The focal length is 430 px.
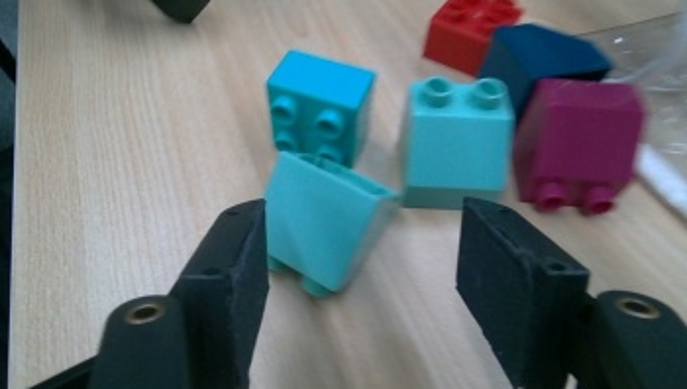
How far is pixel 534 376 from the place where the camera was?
7.4 cm

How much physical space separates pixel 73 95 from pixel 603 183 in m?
0.204

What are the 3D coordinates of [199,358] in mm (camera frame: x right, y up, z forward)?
(-24, -27, 69)

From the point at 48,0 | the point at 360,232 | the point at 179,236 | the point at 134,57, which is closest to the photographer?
the point at 360,232

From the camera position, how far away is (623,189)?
0.142m

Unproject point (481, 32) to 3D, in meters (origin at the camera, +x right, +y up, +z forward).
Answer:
(0.057, 0.066, 0.177)

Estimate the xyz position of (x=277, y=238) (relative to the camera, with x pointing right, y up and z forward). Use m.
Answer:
(-0.019, -0.013, 0.121)

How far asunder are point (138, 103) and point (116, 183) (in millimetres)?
41

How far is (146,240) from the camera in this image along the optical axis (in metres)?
0.137

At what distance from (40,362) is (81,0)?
0.606 feet

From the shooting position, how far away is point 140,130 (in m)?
0.164

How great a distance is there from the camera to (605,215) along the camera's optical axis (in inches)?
5.94

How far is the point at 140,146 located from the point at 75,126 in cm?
3.0

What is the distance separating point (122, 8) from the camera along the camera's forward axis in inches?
8.35

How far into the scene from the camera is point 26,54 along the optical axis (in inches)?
7.44

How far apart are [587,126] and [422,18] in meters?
0.110

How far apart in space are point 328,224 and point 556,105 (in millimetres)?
81

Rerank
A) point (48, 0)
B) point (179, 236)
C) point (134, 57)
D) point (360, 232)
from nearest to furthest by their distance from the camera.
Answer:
1. point (360, 232)
2. point (179, 236)
3. point (134, 57)
4. point (48, 0)

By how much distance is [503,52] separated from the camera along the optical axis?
0.514 ft

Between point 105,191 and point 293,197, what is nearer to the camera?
point 293,197

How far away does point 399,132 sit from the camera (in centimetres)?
16.2

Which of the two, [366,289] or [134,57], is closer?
[366,289]
